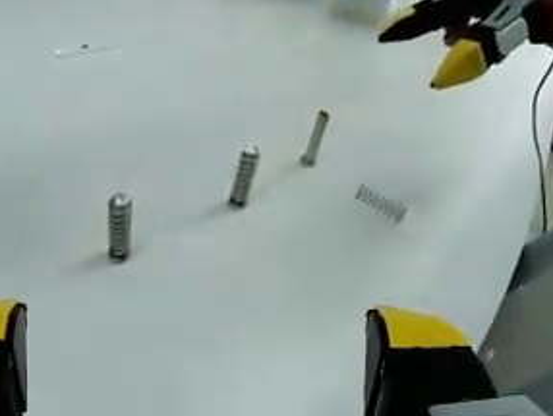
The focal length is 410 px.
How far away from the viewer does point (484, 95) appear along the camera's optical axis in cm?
72.0

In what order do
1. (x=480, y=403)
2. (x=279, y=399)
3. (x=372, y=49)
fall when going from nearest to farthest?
(x=480, y=403), (x=279, y=399), (x=372, y=49)

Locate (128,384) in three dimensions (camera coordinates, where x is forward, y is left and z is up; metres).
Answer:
(0.219, 0.082, -0.110)

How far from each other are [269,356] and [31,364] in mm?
150

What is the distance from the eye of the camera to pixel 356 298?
311 millimetres

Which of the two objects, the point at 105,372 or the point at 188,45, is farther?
the point at 188,45

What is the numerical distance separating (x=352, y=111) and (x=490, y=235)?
24.5 centimetres

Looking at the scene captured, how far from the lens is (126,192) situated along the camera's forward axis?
13.00 inches

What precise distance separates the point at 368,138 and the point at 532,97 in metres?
0.615

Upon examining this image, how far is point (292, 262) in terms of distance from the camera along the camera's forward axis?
323mm

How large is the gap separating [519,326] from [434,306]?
13.4 cm

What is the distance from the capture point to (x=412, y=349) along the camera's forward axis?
9.5cm

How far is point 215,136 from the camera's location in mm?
419

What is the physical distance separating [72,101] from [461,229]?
44.4cm

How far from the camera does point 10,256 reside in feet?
0.823

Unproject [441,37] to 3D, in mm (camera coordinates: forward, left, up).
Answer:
(967, -461, 425)

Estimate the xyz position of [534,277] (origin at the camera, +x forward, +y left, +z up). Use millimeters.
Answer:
(383, -285, -90)

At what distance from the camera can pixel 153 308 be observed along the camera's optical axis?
0.262 meters

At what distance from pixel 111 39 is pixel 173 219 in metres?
0.370

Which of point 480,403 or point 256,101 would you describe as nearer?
point 480,403

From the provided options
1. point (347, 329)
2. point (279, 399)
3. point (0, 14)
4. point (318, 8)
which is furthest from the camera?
point (318, 8)

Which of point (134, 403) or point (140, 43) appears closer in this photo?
point (134, 403)

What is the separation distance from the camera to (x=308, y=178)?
1.329 feet
